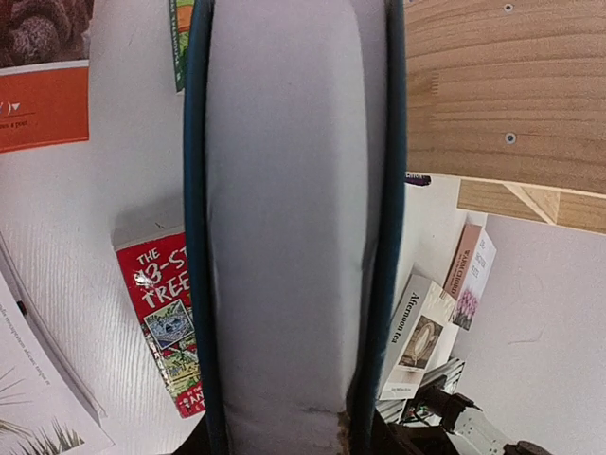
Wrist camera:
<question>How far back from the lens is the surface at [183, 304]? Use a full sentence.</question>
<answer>The surface at [183, 304] is at a depth of 11 in.</answer>
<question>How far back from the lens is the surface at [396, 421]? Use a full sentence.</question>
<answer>The surface at [396, 421] is at a depth of 24 in.</answer>
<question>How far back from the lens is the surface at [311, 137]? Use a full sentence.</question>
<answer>The surface at [311, 137] is at a depth of 2 in.</answer>
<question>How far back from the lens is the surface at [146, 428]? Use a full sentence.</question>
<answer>The surface at [146, 428] is at a depth of 11 in.</answer>
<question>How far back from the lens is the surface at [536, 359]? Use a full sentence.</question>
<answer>The surface at [536, 359] is at a depth of 25 in.</answer>
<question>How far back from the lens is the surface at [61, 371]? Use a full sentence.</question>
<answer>The surface at [61, 371] is at a depth of 8 in.</answer>
